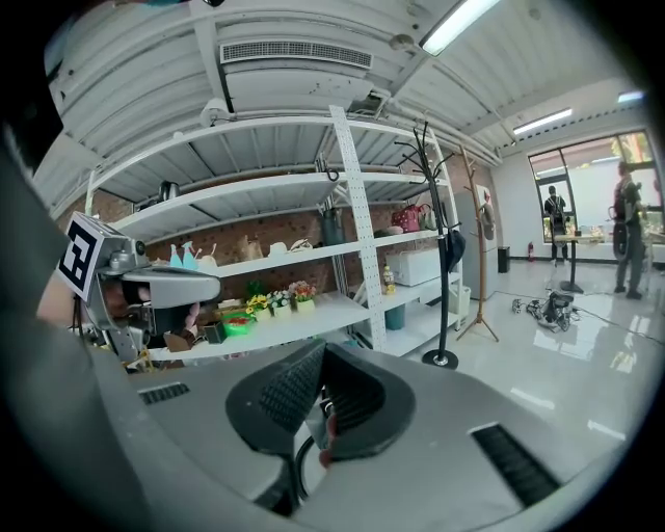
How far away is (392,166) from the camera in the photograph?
1583mm

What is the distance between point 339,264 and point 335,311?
0.55 m

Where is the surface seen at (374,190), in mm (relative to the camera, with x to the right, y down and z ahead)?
(382, -638, 1236)

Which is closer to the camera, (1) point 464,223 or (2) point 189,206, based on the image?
(2) point 189,206

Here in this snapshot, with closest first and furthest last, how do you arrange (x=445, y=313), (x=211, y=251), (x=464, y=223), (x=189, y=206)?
(x=189, y=206)
(x=445, y=313)
(x=211, y=251)
(x=464, y=223)

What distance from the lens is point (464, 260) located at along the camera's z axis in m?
1.72

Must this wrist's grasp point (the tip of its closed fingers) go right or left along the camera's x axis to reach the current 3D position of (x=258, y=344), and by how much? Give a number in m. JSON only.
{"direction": "left", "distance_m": 0.383}

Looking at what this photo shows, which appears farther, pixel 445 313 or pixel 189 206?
pixel 445 313

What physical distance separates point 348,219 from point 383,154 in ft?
2.48

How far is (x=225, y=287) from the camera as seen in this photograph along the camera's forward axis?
1275mm

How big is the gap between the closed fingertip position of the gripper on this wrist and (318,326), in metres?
0.81

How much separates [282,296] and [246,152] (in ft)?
3.61

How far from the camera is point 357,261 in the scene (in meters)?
1.60

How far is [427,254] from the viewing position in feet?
3.76

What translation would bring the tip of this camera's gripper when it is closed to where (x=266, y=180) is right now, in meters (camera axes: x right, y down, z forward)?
(-0.317, -0.490, 0.609)

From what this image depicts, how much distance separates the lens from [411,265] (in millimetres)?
1107

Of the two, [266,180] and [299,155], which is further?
[299,155]

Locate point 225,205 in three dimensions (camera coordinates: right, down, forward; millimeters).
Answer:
(-676, -393, 878)

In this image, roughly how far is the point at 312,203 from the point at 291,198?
0.25 m

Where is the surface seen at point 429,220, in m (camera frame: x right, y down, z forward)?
(0.823, -0.368, 1.140)

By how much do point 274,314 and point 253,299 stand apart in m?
0.18

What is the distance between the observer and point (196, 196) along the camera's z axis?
620mm

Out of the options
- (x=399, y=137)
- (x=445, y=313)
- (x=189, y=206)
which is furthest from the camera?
(x=399, y=137)

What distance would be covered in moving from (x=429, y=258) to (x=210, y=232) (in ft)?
6.26

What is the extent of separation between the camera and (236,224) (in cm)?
126.1

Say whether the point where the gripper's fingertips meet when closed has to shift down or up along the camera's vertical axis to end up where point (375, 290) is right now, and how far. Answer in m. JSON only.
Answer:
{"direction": "down", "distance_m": 0.101}

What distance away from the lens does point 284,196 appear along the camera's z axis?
0.97m
